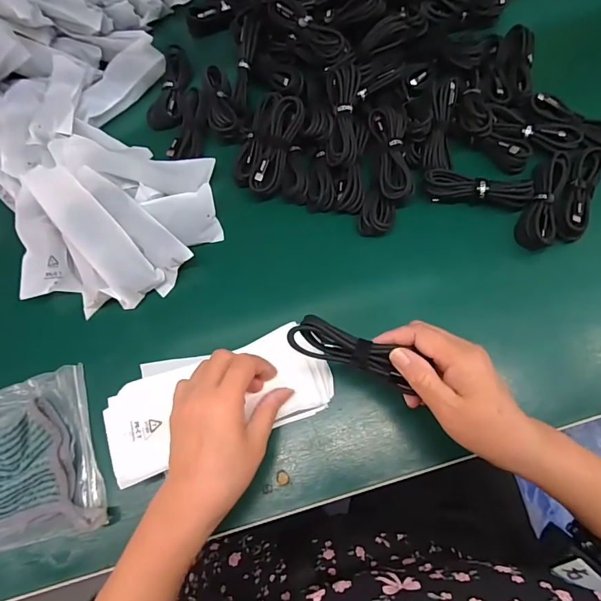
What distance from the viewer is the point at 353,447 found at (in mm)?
368

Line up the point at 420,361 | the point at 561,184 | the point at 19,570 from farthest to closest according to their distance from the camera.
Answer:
the point at 561,184, the point at 19,570, the point at 420,361

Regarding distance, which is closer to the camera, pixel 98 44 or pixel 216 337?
pixel 216 337

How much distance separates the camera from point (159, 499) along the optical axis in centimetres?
29.8

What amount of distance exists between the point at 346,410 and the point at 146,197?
30.3 centimetres

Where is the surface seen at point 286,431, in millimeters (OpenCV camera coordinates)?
(-13, 122, 380)

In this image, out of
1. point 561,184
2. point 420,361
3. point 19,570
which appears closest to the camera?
point 420,361

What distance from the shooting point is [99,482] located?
1.200 ft

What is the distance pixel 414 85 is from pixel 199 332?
0.390m

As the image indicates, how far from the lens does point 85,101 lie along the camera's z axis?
49.1 centimetres

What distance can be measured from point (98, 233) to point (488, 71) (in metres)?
0.480

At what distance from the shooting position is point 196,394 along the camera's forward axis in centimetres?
31.4

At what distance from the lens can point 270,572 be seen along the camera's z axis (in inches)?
14.06

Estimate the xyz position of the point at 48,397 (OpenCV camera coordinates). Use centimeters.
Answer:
(-24.1, 9.3, 39.2)

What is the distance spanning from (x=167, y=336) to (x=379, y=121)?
0.327 meters

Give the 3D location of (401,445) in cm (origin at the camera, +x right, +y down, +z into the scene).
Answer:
(9.1, 13.0, 36.8)

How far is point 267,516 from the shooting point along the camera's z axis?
1.144 feet

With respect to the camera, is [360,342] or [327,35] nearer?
[360,342]

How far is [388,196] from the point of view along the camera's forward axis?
1.409 feet

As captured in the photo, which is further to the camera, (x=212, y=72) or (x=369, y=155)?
(x=212, y=72)

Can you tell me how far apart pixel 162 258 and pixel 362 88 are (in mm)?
299

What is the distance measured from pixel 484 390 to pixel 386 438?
0.384 feet

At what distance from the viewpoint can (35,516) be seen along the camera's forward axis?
35.5 centimetres
